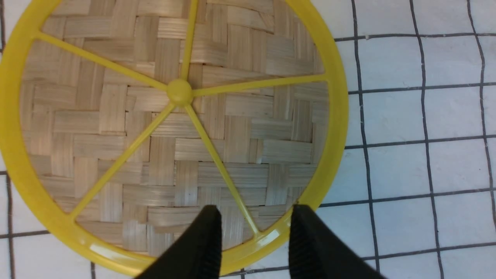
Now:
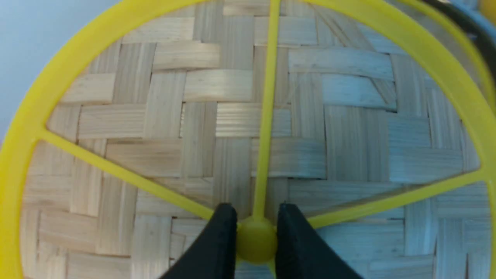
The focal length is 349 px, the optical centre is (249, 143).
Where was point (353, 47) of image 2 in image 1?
out of view
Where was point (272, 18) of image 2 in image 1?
out of view
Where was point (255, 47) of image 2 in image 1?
out of view
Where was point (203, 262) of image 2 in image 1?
on the gripper
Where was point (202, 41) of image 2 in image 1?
out of view
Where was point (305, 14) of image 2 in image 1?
out of view
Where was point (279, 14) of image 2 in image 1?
out of view
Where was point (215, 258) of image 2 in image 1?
on the gripper
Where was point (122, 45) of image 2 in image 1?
out of view
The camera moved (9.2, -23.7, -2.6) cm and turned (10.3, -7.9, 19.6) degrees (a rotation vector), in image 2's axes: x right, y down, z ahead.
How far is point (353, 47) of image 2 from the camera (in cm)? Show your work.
In image 1: out of view, so can't triangulate
Depth by eye ≈ 13.0 cm
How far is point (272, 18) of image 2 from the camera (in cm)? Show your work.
In image 1: out of view, so can't triangulate
Depth by eye ≈ 13.0 cm
